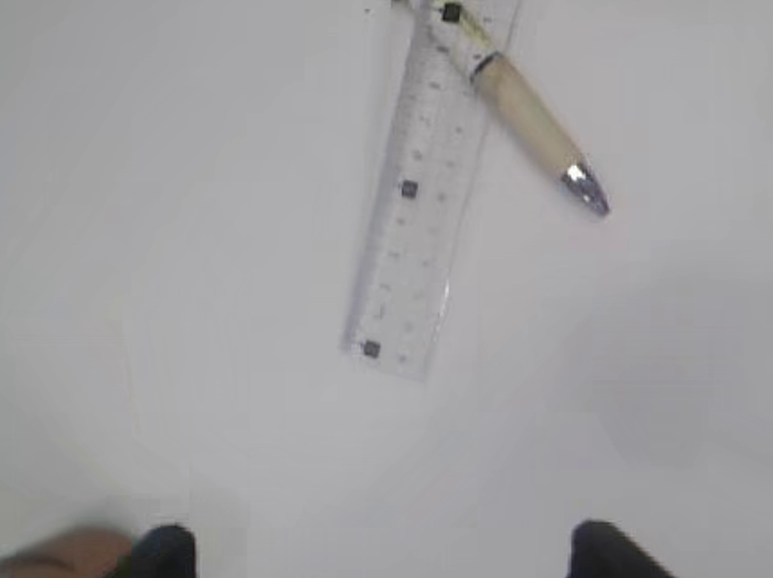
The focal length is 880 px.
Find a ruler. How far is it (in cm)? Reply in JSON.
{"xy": [440, 123], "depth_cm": 26.6}
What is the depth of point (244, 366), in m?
0.29
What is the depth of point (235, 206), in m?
0.29
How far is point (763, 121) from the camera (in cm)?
24.5
